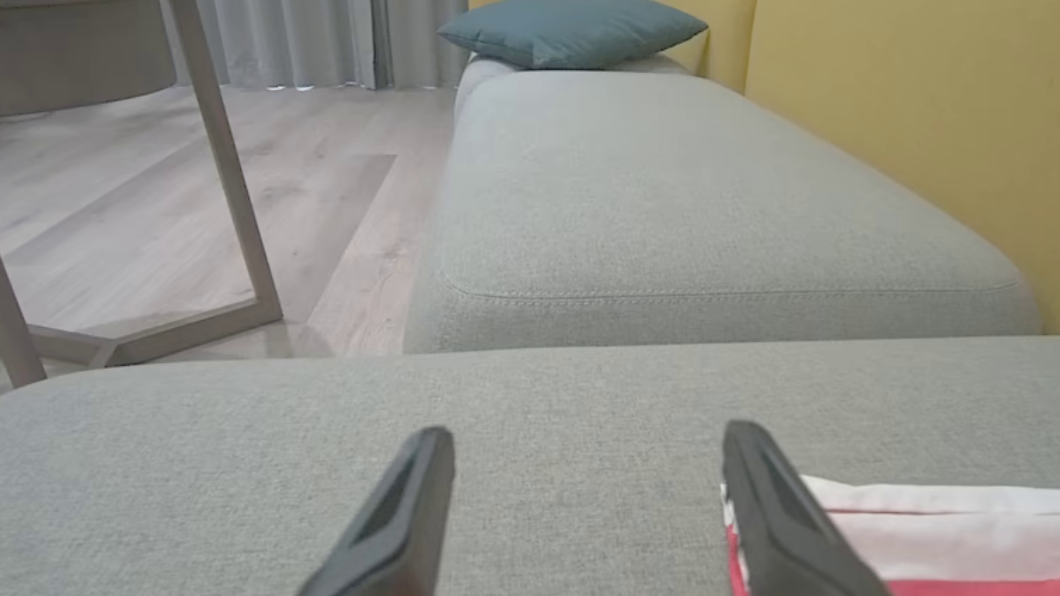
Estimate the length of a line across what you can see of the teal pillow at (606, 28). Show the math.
Actual size ≈ 64.8 cm
Endpoints: (439, 28), (704, 28)
Size in pixels = 704 - 439 = 265 px
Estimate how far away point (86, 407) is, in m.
0.337
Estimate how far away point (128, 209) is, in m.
1.702
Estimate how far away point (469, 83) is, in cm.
159.1
